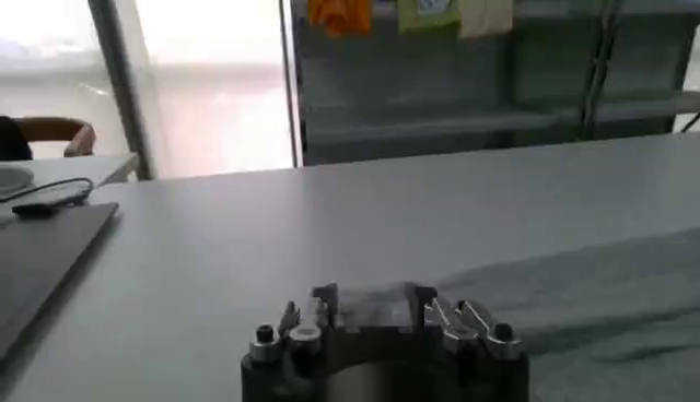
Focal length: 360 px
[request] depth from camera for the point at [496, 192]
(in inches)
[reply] 19.1 in
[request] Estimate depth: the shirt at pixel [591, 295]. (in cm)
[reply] 28.2 cm
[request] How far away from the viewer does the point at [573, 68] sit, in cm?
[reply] 136.1 cm
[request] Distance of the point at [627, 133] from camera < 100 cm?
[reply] no
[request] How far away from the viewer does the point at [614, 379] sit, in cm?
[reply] 21.3 cm
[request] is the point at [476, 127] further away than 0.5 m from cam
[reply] yes
